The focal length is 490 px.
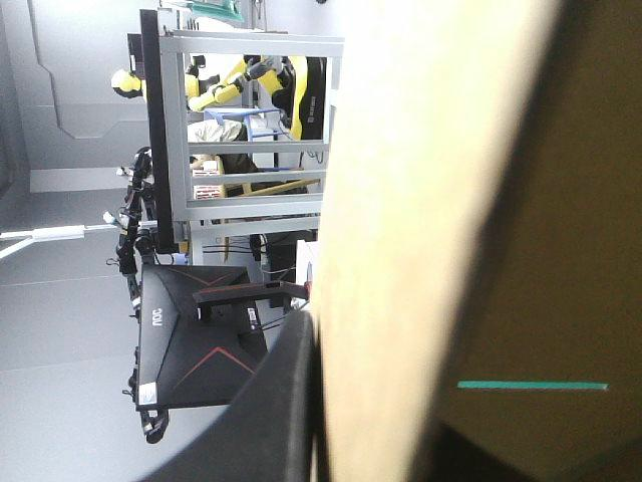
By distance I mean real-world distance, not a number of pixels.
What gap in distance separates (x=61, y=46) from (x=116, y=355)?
291.4 cm

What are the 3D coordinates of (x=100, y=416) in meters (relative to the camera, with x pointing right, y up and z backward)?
(-1.184, -1.100, -2.753)

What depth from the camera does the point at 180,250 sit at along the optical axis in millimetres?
2036

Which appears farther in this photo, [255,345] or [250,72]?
[250,72]

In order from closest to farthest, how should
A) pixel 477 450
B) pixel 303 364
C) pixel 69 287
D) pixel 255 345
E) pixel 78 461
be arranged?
pixel 477 450 < pixel 303 364 < pixel 255 345 < pixel 78 461 < pixel 69 287

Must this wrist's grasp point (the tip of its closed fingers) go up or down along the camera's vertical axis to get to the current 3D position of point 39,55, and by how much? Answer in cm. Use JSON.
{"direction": "up", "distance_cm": 145.3}

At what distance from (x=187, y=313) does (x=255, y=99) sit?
232.2 centimetres

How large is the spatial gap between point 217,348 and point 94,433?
1.645m

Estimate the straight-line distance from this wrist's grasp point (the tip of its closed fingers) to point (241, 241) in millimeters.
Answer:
2451

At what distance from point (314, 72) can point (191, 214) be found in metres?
1.483

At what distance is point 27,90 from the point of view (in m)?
4.539

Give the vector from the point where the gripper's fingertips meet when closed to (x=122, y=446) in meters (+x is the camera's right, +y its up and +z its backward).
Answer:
(-1.015, -1.175, -2.505)

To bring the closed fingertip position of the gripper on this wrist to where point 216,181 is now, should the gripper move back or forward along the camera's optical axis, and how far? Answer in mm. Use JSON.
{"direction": "forward", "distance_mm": 2571}

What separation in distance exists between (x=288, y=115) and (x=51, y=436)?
2.296 metres

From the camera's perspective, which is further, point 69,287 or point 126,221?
point 69,287

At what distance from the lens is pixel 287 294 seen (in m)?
1.652

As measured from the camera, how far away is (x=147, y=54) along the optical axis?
5.519 feet

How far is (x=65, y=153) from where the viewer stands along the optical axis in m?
4.851

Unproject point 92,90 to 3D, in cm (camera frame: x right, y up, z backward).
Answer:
(-208.1, 116.7, -465.8)

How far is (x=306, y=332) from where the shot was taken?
0.103 metres

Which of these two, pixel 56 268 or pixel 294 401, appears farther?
pixel 56 268

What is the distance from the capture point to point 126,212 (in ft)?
6.722

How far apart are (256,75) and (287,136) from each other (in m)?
0.443

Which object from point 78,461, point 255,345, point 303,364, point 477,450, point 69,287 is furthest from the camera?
point 69,287

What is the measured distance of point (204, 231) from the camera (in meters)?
2.012

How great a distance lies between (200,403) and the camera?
1330mm

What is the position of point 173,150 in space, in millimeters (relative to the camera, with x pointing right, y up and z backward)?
(-527, 243, -1828)
